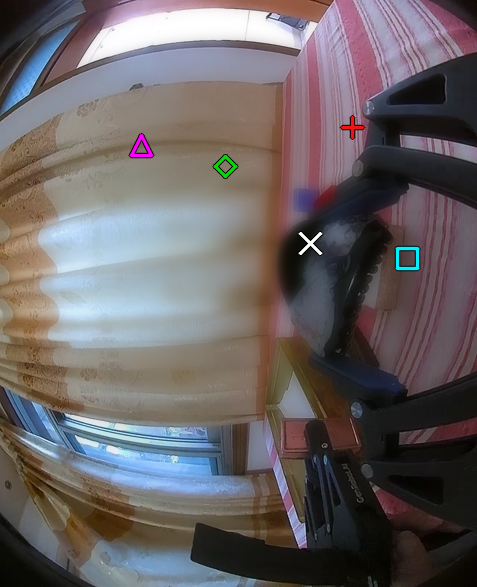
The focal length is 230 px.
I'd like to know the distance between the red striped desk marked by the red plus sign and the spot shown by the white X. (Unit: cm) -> Approximately 24.3 centimetres
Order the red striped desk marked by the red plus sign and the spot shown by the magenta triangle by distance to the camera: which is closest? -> The red striped desk marked by the red plus sign
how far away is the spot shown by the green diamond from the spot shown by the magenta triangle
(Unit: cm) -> Approximately 23.5 centimetres
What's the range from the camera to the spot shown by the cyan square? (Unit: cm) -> Approximately 16.4 centimetres
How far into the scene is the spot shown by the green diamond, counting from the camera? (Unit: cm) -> Approximately 51.3 centimetres
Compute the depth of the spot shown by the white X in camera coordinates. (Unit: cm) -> Approximately 10.5 centimetres
